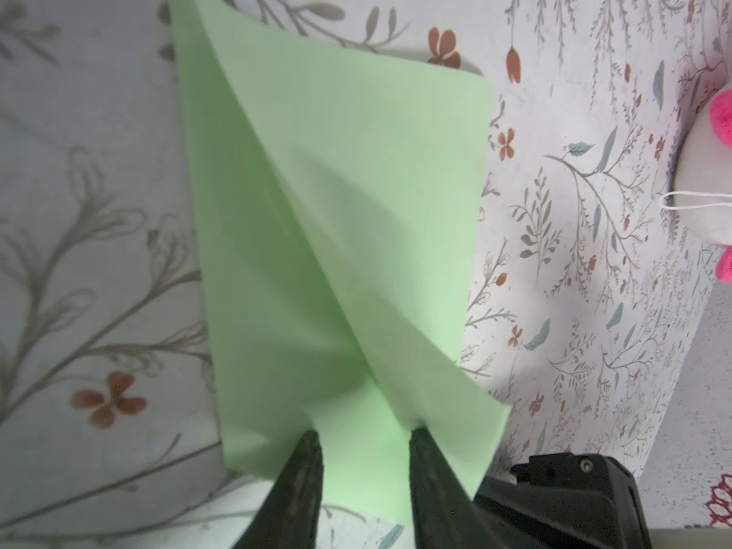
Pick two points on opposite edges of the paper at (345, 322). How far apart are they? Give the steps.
Physical span ≈ 14.6 cm
Edge pixels: (332, 46), (355, 510)
Apparent span = √((355 − 332)² + (510 − 46)²) = 465 px
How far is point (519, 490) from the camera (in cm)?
12.9
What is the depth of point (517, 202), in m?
0.139
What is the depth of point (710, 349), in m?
0.552
